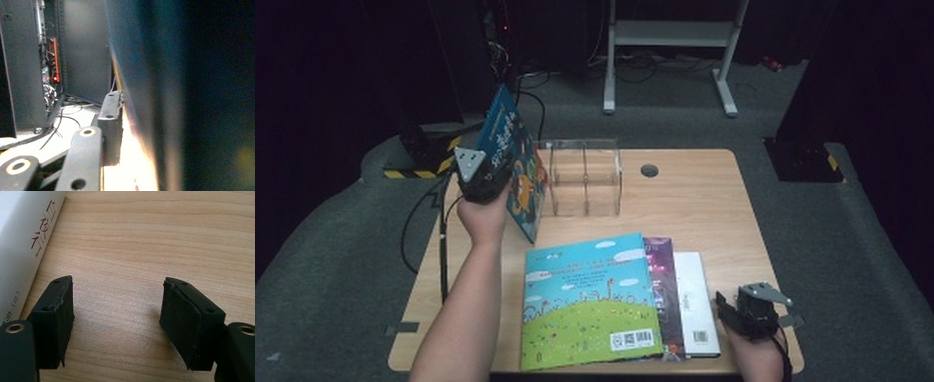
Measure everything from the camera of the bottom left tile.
Q1. how far away is the point at [72, 363] from the camera in this shot
Report lengths in cm. No need to be exact. Use a full sentence.
A1. The camera is separated from the point at [72, 363] by 10 cm.

Q2. Estimate the distance from the camera to the point at [99, 231]. Report lengths in cm. No need to be exact. Use a full sentence.
A2. The camera's distance to the point at [99, 231] comes out to 14 cm.

Q3. Give the depth of the point at [1, 283] relative to the camera. Report lengths in cm. No need to be exact. Use a full sentence.
A3. The point at [1, 283] has a depth from the camera of 8 cm.

Q4. Length of the straight line joining the point at [71, 197] and the point at [127, 293] in cm? No need to be exact. Use a full sentence.
A4. The estimated distance from the point at [127, 293] to the point at [71, 197] is 9 cm.

Q5. From this vantage point, how far off is the point at [117, 250] in cm? No need to be exact. Use a full sentence.
A5. The picture puts the point at [117, 250] at a depth of 13 cm.

Q6. Checking: how far is the point at [71, 197] from my camera right now in cm? No need to be exact. Use a full sentence.
A6. The point at [71, 197] lies at roughly 15 cm from the camera.

